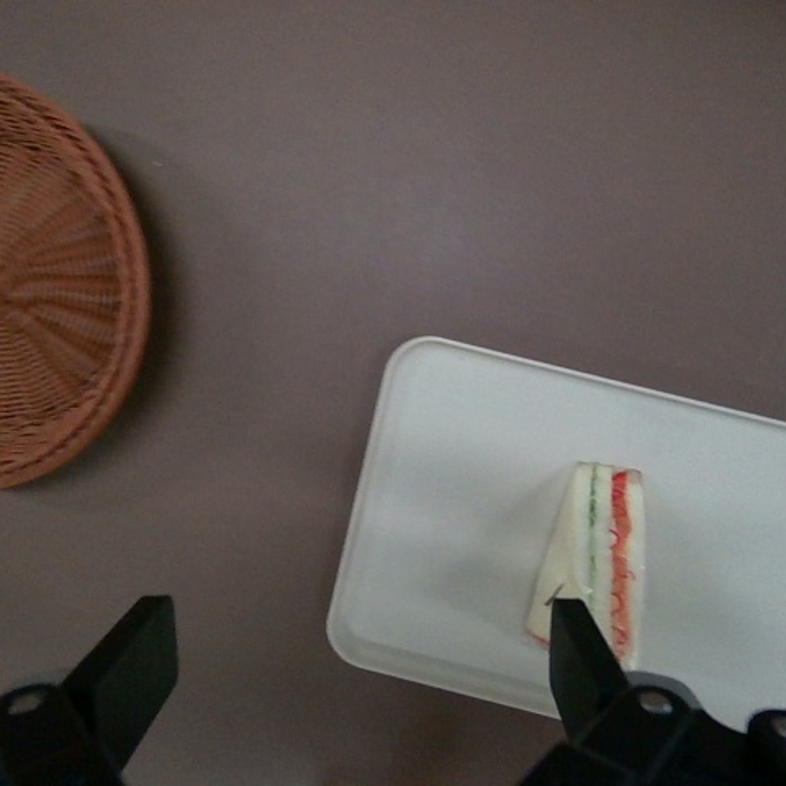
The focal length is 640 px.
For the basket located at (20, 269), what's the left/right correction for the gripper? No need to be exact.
Left 28 cm.

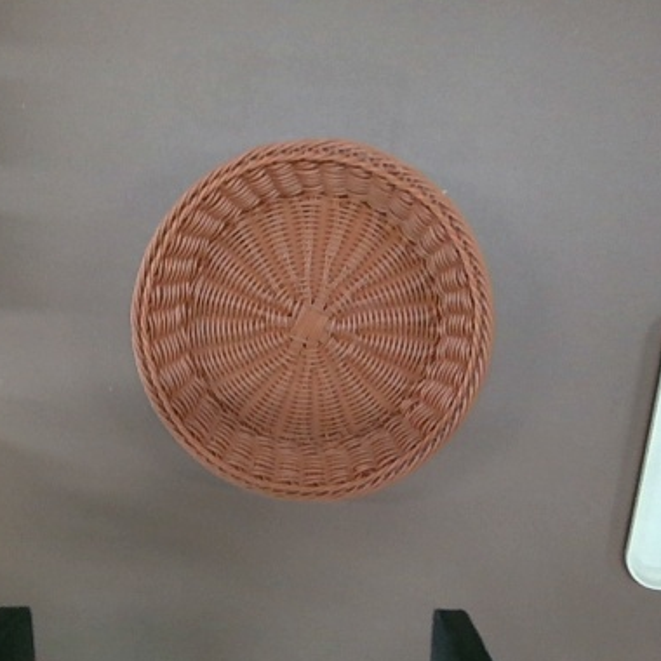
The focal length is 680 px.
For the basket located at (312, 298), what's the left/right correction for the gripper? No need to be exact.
Right 4 cm.

